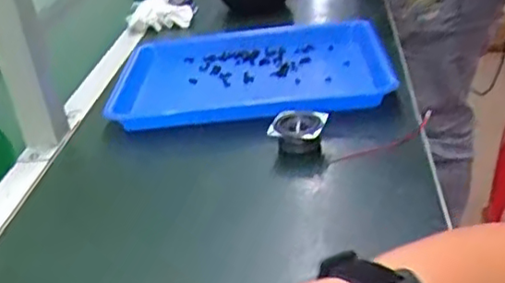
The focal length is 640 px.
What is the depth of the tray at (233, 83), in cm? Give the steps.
Endpoints: (104, 107), (397, 78)
True span ≈ 36.9 cm
Apparent span = √((397 - 104)² + (107 - 78)²) = 294 px
Distance from the camera = focal length · true span / apparent span = 640 · 36.9 / 294 = 80.3 cm
